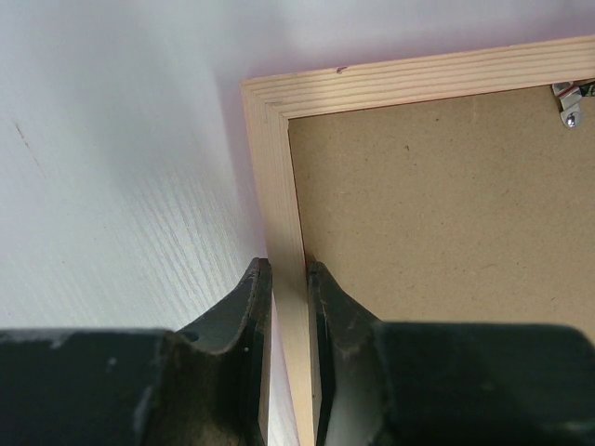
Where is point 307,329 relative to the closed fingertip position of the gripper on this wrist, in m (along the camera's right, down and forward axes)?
(0.007, 0.025, 0.001)

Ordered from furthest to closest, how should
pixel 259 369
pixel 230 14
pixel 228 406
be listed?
pixel 230 14 → pixel 259 369 → pixel 228 406

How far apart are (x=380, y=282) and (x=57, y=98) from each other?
0.14 m

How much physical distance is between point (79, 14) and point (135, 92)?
29 millimetres

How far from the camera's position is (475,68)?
12.0 centimetres

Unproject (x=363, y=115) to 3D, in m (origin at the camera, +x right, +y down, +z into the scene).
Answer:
(0.023, -0.039, 0.129)

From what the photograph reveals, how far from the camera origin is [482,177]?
0.463 feet

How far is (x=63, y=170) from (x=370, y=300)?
0.431 ft

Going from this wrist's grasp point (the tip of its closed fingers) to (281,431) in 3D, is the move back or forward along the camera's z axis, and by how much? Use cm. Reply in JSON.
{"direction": "forward", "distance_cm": 2.7}

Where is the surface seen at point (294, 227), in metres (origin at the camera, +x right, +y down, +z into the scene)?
(-0.001, 0.001, 0.132)

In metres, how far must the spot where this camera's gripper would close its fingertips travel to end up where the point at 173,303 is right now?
0.05

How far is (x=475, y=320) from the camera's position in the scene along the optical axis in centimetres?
16.1

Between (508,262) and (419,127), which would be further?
(508,262)

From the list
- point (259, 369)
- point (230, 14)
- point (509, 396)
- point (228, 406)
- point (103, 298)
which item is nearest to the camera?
point (509, 396)

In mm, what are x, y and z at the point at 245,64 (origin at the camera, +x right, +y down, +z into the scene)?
(-19, -58, 130)

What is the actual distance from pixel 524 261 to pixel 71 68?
0.630 feet

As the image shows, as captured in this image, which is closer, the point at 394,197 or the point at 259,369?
the point at 259,369

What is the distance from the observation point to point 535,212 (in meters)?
0.15

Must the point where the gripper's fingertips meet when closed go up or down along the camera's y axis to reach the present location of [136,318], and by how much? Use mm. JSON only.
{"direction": "down", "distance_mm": 23}

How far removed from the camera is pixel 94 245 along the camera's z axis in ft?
0.48

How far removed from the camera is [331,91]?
0.384ft

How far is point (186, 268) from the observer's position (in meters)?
0.15

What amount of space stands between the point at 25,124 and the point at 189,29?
2.70 inches

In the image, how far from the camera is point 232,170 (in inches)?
5.57

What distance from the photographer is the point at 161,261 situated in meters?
0.15
